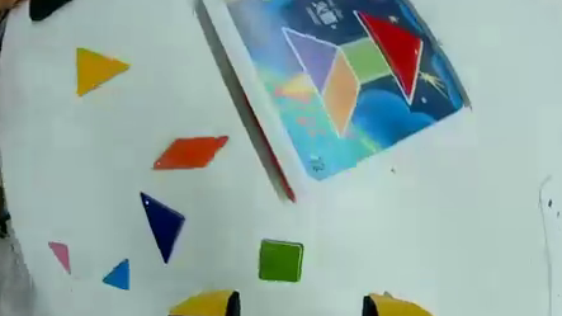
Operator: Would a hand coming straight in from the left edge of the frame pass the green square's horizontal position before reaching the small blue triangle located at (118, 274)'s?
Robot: No
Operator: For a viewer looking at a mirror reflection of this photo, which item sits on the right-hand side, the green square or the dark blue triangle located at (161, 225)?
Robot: The dark blue triangle
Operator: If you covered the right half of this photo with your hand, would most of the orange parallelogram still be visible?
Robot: Yes
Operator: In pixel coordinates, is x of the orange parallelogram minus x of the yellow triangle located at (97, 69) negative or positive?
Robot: Positive
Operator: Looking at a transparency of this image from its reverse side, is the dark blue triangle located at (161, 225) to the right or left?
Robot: Right
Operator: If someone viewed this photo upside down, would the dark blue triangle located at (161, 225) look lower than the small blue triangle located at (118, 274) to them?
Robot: Yes
